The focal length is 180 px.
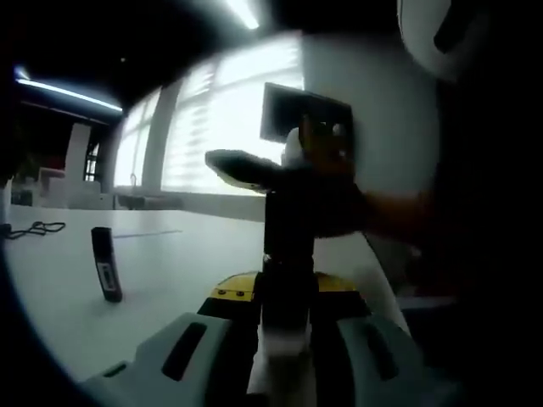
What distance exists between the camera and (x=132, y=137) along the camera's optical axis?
101.66 inches

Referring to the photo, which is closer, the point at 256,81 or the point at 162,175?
the point at 256,81

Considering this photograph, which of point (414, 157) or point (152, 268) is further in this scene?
point (414, 157)

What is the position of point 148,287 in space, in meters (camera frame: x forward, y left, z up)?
(0.190, 0.191, -0.132)

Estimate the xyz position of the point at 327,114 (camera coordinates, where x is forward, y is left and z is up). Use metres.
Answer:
(1.029, -0.322, 0.529)

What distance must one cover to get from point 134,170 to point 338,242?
11.076 feet

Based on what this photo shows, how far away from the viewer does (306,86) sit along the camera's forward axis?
1.30m

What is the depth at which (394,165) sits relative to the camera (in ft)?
3.34

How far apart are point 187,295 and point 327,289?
0.673 ft

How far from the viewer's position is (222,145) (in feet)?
5.42

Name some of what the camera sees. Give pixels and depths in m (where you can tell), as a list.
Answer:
- cosmetic bottle (287, 254): 0.107 m
- black cable (34, 227)
- white table (170, 271): 0.260 m

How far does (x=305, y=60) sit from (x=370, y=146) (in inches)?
40.13

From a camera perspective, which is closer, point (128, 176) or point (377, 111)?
point (377, 111)

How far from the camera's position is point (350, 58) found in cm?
112.5

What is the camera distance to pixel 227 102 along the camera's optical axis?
1.66 meters

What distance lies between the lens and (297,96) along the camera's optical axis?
38.10 inches

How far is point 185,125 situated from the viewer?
1910 millimetres

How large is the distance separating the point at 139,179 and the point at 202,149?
5.242ft
